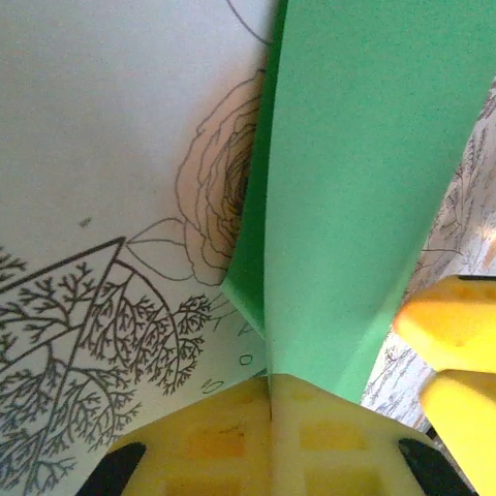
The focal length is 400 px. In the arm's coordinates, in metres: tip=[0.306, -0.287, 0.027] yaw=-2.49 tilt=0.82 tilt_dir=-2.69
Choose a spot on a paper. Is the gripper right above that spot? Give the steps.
Paper: at (364, 185)
Going straight down, the gripper lands at: (240, 370)
Offset right in the picture ~ 0.040 m
Offset up in the picture ~ 0.037 m
Picture right, in the arm's axes = (cos(yaw), sin(yaw)) = (cos(-2.49), sin(-2.49)) = (-0.795, -0.606)
Picture up, in the arm's axes = (-sin(yaw), cos(yaw)) = (0.606, -0.795)
Move = offset right * picture right + offset up * picture up = 0.040 * (-0.795, -0.606) + 0.037 * (0.606, -0.795) = (-0.009, -0.054) m
Goal = tip + move = (0.306, -0.287) + (-0.009, -0.054) = (0.297, -0.341) m
Distance to move = sqrt((-0.009)**2 + (-0.054)**2) = 0.055 m
Lined up (within 0.02 m)? 0.055 >= 0.02, so no
